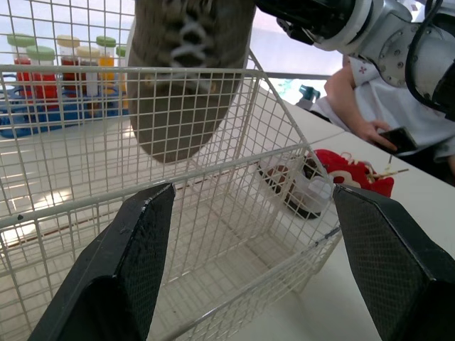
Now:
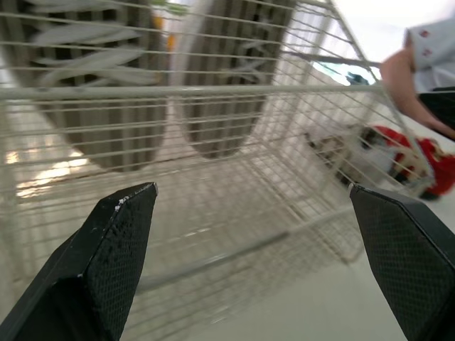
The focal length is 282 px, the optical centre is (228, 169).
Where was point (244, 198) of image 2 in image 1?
[204, 242]
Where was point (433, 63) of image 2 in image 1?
[369, 78]
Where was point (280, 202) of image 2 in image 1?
[237, 240]
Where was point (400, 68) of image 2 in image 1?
[342, 84]
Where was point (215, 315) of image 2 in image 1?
out of view
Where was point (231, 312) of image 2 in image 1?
out of view
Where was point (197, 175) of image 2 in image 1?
hidden
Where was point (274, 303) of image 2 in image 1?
out of view
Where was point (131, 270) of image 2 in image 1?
on the gripper
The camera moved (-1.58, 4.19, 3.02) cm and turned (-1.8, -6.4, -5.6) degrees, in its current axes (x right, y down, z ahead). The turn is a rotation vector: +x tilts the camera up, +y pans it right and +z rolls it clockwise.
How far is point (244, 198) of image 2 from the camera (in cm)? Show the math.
Same point in image 1: (204, 242)
Lens distortion: small
With the camera's turn undone = (204, 242) rotated by (1.8, 6.4, 5.6) degrees = (229, 231)
Parallax in y = 231 - 198 = 33 px
Pixels from centre = 231 - 169 = 62 px
Depth = (focal length · move down - pixels from centre · move ahead) / parallax = (282 · 4.19 - 62 · 3.02) / 33 = (1181.58 - 187.24) / 33 = 994.34 / 33 = 30.1 cm
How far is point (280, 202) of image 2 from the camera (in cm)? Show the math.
Same point in image 1: (237, 240)
Lens distortion: small
With the camera's turn undone = (237, 240) rotated by (1.8, 6.4, 5.6) degrees = (262, 233)
Parallax in y = 233 - 202 = 31 px
Pixels from centre = 233 - 169 = 64 px
Depth = (focal length · move down - pixels from centre · move ahead) / parallax = (282 · 4.19 - 64 · 3.02) / 31 = (1181.58 - 193.28) / 31 = 988.3 / 31 = 31.9 cm
